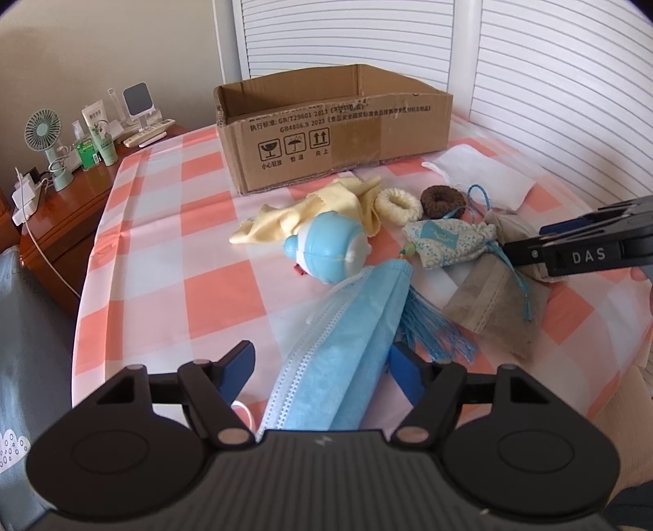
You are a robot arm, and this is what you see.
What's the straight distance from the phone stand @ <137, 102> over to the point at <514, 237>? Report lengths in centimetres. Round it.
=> 78cm
